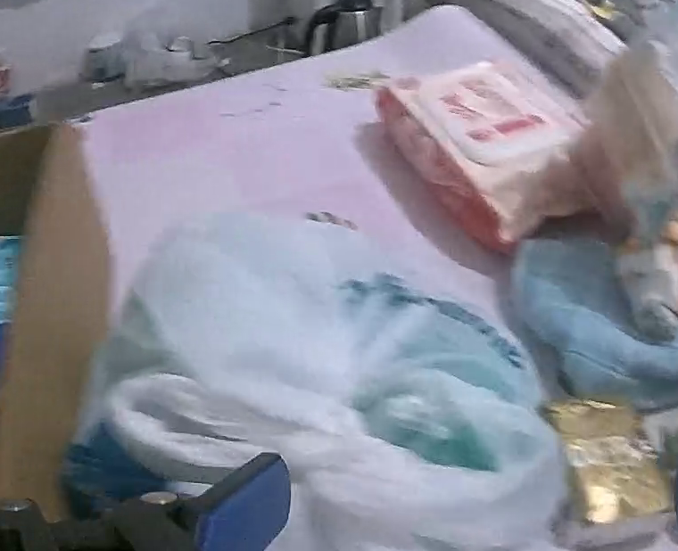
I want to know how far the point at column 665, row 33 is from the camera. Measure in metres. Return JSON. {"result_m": 0.330}
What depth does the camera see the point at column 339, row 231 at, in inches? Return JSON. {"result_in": 13.2}
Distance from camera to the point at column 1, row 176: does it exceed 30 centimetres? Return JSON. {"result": true}
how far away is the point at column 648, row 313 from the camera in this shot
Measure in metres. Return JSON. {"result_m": 0.336}
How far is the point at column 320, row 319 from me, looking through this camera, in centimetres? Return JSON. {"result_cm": 27.4}
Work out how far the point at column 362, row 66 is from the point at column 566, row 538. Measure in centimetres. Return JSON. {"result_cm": 52.1}
